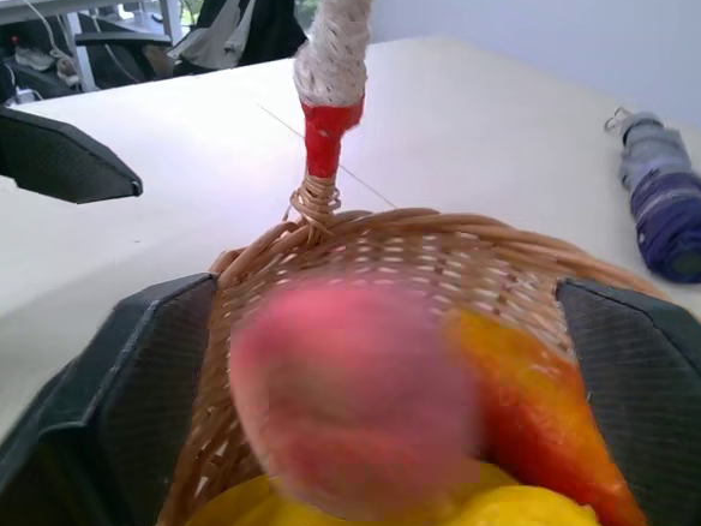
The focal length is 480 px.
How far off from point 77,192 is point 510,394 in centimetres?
17.7

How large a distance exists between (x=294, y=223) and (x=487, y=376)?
0.320ft

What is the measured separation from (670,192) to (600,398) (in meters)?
0.327

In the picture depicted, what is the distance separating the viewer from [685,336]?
0.226 ft

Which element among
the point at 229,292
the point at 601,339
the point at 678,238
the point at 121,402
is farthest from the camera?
the point at 678,238

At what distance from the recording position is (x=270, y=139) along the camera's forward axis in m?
0.467

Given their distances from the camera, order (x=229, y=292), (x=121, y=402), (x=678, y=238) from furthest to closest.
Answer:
(x=678, y=238), (x=229, y=292), (x=121, y=402)

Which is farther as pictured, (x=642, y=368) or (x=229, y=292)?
(x=229, y=292)

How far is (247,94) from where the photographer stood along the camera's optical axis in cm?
55.9

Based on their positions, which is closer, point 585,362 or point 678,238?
point 585,362

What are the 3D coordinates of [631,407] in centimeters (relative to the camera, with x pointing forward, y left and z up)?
(7.7, -4.6, -2.4)

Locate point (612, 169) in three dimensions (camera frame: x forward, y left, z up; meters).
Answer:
(0.455, -0.250, 0.089)

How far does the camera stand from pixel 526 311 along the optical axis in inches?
8.54

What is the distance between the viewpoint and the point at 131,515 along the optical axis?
62mm

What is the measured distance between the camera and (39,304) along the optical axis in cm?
27.1

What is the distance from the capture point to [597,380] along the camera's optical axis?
3.48 inches

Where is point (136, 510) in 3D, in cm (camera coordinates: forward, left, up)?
(6.3, 2.9, -3.4)

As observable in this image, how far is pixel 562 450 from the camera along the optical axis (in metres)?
0.161

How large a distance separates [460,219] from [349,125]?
2.76 inches

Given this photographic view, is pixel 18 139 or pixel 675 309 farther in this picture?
pixel 18 139

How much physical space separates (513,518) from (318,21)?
14.8 centimetres

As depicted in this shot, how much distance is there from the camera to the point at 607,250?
35.3 centimetres

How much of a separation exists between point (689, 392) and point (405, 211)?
145 mm
